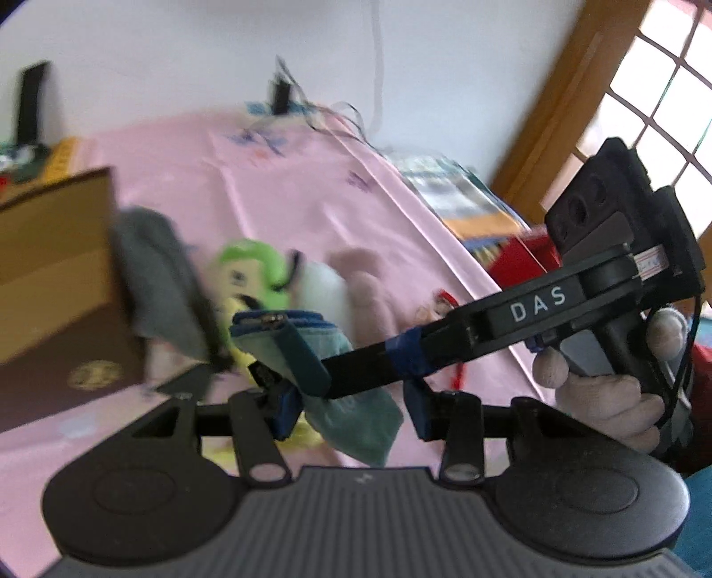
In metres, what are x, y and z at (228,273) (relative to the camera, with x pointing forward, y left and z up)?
(0.259, 0.111, 0.017)

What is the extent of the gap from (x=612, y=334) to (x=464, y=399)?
3.05 inches

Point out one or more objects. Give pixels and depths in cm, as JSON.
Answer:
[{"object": "pink bedspread", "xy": [276, 195], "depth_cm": 44.3}]

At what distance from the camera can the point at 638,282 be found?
81mm

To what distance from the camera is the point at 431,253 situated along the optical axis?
0.445 meters

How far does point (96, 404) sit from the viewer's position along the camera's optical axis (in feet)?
0.687

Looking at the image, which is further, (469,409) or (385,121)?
(385,121)

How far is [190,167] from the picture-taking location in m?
0.441

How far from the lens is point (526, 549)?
0.035m

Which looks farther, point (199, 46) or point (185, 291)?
point (199, 46)

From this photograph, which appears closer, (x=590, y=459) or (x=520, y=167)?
(x=590, y=459)

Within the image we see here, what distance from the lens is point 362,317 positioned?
27.4cm

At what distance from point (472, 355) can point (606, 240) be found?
0.091 meters

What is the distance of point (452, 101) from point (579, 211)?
3.182 feet

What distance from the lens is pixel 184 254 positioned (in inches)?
9.81

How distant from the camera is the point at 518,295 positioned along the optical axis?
0.089 meters

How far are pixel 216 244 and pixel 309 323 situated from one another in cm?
28.6

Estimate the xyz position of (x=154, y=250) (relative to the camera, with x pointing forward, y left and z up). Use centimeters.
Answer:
(22.8, 16.8, 3.4)
